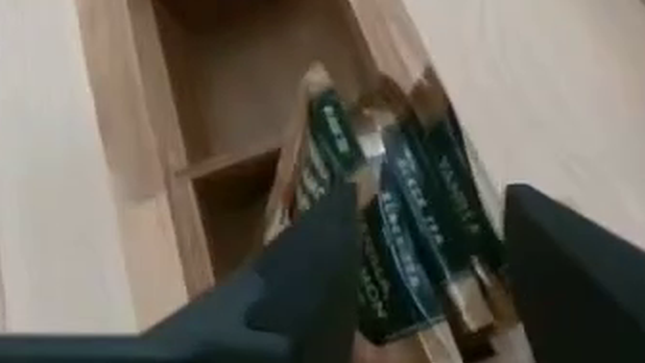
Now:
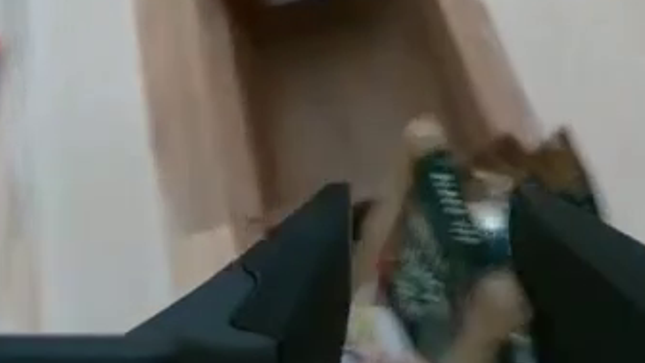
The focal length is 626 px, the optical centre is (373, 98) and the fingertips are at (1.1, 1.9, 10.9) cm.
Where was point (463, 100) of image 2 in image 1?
[367, 64]
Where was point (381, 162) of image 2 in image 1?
[289, 113]
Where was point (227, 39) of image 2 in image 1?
[153, 23]
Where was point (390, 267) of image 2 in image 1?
[293, 193]
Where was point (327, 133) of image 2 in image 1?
[250, 103]
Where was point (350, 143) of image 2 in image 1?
[271, 109]
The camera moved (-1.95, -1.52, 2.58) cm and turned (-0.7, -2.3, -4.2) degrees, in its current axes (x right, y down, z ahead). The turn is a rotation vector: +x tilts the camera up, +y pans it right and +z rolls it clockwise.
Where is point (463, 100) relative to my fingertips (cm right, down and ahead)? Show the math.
Same point in image 1: (367, 64)
Lens distortion: small
With the camera's turn undone = (367, 64) rotated by (0.7, 2.3, 4.2) degrees = (395, 57)
Disparity in x = 395 − 463 = -68 px
Pixels from centre = 395 − 373 = 22 px
Depth = (focal length × move right − pixels from centre × move ahead) / disparity = (626 × (-1.95) − 22 × 2.58) / (-68) = (-1220.7 − 56.76) / (-68) = -1277.46 / (-68) = 18.8 cm
Right of the camera = (x − centre x) × depth / focal length = (463 − 373) × 18.8 / 626 = 2.7 cm
Down from the camera = (y − centre y) × depth / focal length = (100 − 98) × 18.8 / 626 = 0.1 cm
Offset = (right, down, depth) − fingertips = (2.7, 0.1, 18.8) − (1.1, 1.9, 10.9) = (1.6, -1.8, 7.9) cm
Is that point where the fingertips would close? no
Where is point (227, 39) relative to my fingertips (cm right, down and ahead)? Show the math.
Same point in image 1: (153, 23)
Lens distortion: small
With the camera's turn undone = (153, 23) rotated by (0.7, 2.3, 4.2) degrees = (187, 1)
Disparity in x = 187 − 227 = -40 px
Pixels from centre = 187 − 373 = -186 px
Depth = (focal length × move right − pixels from centre × move ahead) / disparity = (626 × (-1.95) − (-186) × 2.58) / (-40) = (-1220.7 − (-479.88)) / (-40) = -740.82 / (-40) = 18.5 cm
Right of the camera = (x − centre x) × depth / focal length = (227 − 373) × 18.5 / 626 = -4.3 cm
Down from the camera = (y − centre y) × depth / focal length = (39 − 98) × 18.5 / 626 = -1.7 cm
Offset = (right, down, depth) − fingertips = (-4.3, -1.7, 18.5) − (1.1, 1.9, 10.9) = (-5.4, -3.6, 7.6) cm
Is that point where the fingertips would close? no
